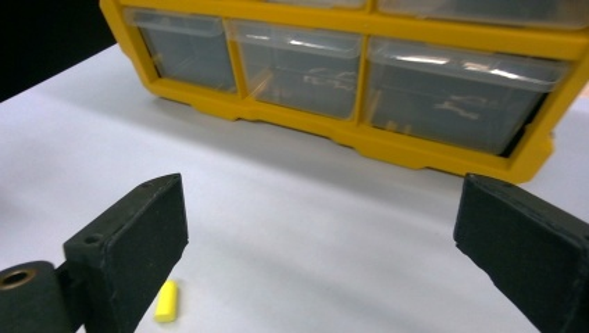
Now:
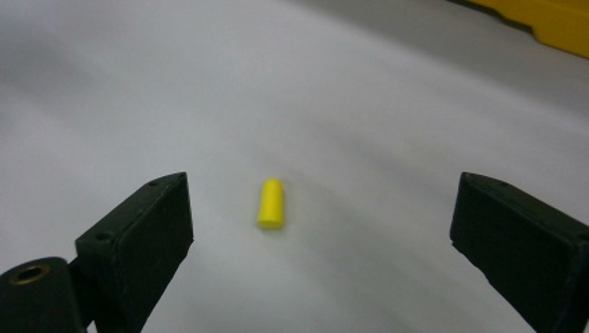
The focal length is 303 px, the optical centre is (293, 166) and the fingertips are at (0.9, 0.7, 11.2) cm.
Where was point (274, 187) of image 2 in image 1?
[170, 288]
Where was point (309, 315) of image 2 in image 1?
out of view
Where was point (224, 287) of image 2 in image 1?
out of view
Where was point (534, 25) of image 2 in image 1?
[355, 146]
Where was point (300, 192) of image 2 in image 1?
[194, 286]
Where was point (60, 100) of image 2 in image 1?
out of view
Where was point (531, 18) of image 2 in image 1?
[351, 142]
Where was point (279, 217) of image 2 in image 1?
[174, 311]
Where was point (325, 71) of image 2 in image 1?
[218, 192]
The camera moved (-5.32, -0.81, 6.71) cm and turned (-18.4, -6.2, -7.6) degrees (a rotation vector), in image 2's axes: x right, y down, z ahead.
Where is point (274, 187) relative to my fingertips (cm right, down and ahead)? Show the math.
In image 1: (170, 288)
Lens distortion: small
Without the rotation = (170, 288) rotated by (18.4, 6.2, 7.6) degrees = (206, 169)
Parallax in x = 206 − 274 = -68 px
Pixels from centre = 206 − 293 = -87 px
Depth = (focal length × move right − pixels from centre × move ahead) / parallax = (303 × (-5.32) − (-87) × 6.71) / (-68) = (-1611.96 − (-583.77)) / (-68) = -1028.19 / (-68) = 15.1 cm
Right of the camera = (x − centre x) × depth / focal length = (274 − 293) × 15.1 / 303 = -0.9 cm
Down from the camera = (y − centre y) × depth / focal length = (187 − 166) × 15.1 / 303 = 1.0 cm
Offset = (right, down, depth) − fingertips = (-0.9, 1.0, 15.1) − (0.9, 0.7, 11.2) = (-1.8, 0.3, 3.9) cm
Between the fingers? no
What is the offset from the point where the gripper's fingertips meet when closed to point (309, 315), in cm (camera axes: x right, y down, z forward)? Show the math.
In image 1: out of view, so can't triangulate
Estimated depth ≈ 12.8 cm
Right of the camera = (x − centre x) × depth / focal length = (309 − 293) × 12.8 / 303 = 0.7 cm
Down from the camera = (y − centre y) × depth / focal length = (315 − 166) × 12.8 / 303 = 6.3 cm
Offset = (right, down, depth) − fingertips = (0.7, 6.3, 12.8) − (0.9, 0.7, 11.2) = (-0.2, 5.6, 1.6) cm
Between the fingers? no
